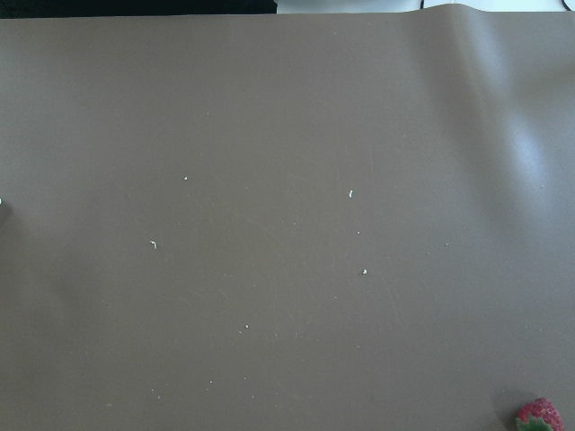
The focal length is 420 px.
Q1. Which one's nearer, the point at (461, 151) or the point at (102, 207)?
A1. the point at (102, 207)

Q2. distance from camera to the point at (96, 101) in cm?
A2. 37.6 cm

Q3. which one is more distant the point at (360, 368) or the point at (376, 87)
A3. the point at (376, 87)

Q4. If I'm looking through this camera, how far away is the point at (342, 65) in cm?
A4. 42.0 cm

